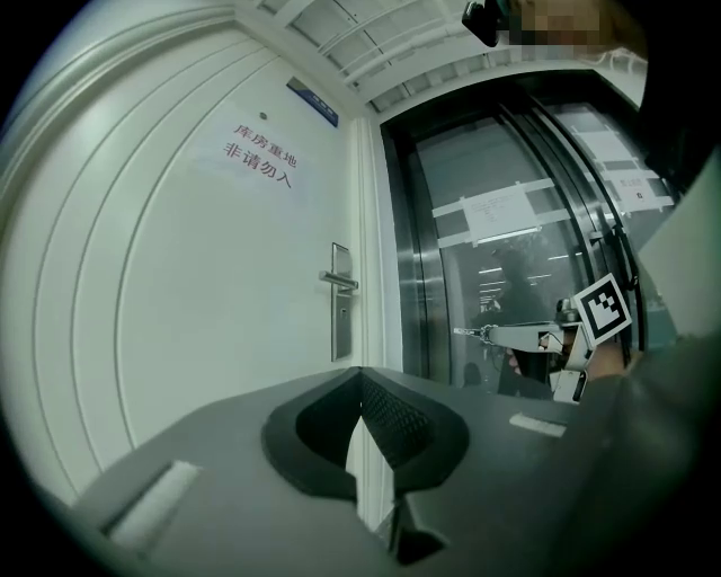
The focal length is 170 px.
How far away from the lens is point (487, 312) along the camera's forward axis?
2.137 ft

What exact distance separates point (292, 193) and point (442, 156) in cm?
103.4

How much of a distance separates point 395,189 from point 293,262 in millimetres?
789

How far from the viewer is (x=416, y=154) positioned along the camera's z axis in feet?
3.230

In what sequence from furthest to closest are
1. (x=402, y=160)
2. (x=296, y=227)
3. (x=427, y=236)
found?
(x=402, y=160), (x=427, y=236), (x=296, y=227)

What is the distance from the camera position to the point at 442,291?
78.1cm

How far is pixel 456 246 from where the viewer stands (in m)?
0.776

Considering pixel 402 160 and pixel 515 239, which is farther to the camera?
pixel 402 160

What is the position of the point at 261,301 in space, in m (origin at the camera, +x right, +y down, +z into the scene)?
(-0.197, 0.030, 0.304)

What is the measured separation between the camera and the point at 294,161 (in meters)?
0.405

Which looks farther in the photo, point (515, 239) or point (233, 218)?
point (515, 239)

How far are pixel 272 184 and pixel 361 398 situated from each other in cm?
45.6

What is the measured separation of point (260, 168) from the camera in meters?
0.321

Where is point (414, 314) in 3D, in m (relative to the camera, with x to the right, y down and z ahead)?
(0.223, 0.126, 0.715)

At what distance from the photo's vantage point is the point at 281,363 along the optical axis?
312 millimetres

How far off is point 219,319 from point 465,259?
3.003ft

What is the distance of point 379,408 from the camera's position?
0.083 m
